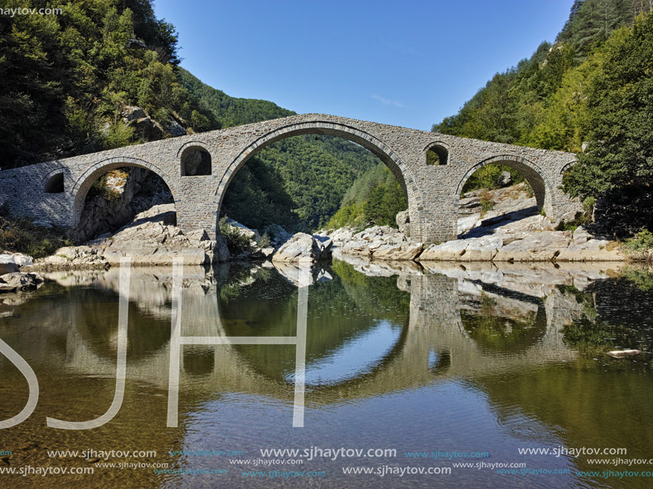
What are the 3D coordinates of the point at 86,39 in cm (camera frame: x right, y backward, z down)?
(-1512, -2623, -1294)

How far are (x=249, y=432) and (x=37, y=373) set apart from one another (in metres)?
2.56

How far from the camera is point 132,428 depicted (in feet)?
9.33

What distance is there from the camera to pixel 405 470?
242 cm

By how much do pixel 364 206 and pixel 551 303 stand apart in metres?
41.8

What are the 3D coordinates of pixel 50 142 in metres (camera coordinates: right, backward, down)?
(-14.06, -21.14, -5.23)

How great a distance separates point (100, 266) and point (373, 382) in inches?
625

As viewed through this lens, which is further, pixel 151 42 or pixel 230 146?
pixel 151 42

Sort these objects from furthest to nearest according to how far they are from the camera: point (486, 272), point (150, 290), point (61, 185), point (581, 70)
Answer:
1. point (581, 70)
2. point (61, 185)
3. point (486, 272)
4. point (150, 290)

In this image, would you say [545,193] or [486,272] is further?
[545,193]

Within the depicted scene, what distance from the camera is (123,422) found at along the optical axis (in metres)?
2.94

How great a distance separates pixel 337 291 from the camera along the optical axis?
1036cm

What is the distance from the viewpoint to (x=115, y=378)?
13.0ft

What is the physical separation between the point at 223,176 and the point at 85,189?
6.50 metres

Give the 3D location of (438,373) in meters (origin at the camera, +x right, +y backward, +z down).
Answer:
(1.10, -4.23, 1.27)

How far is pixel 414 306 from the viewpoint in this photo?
8.06 m

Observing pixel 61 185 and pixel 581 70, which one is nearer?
pixel 61 185

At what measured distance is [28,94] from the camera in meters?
19.1

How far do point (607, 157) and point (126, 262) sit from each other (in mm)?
18060

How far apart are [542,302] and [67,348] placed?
7.80m

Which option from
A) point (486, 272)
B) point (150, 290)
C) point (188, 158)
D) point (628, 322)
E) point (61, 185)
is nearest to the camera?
point (628, 322)

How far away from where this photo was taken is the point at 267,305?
319 inches

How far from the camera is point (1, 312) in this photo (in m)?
7.00
